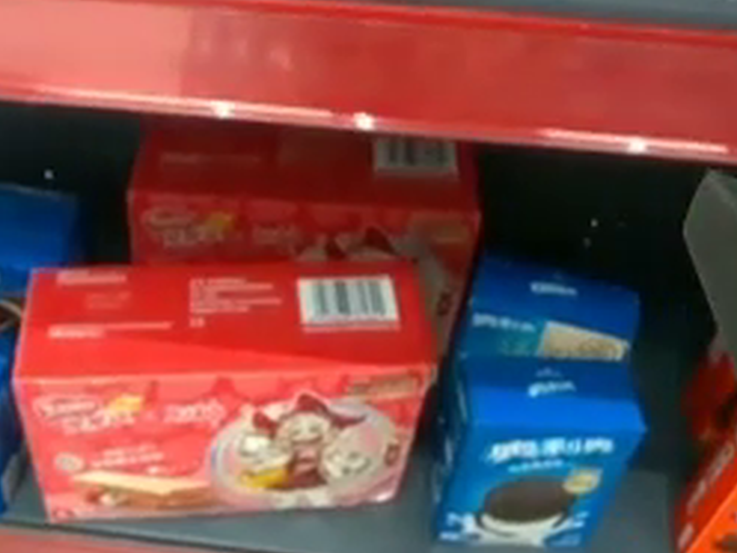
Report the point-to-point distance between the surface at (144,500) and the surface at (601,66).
Estimated: 41.1 centimetres.
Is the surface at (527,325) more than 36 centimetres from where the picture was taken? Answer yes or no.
Yes
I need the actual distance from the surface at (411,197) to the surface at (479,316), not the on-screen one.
Just about 8.8 centimetres.
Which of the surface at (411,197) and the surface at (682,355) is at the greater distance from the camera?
The surface at (682,355) is deeper.
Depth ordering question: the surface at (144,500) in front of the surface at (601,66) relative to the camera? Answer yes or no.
No
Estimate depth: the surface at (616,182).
It's roughly 73.9 centimetres from the lens.
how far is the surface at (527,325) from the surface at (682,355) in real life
Just about 19.7 centimetres.
